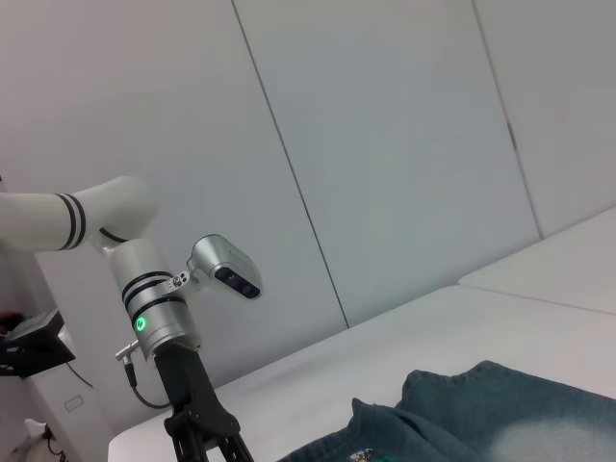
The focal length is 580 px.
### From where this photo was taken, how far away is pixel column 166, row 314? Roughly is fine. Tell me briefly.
Depth: 0.56 meters.

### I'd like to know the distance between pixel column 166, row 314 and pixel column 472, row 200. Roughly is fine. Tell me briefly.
Approximately 0.63 meters.

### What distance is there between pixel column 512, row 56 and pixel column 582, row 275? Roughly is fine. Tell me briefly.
That's roughly 0.41 meters.

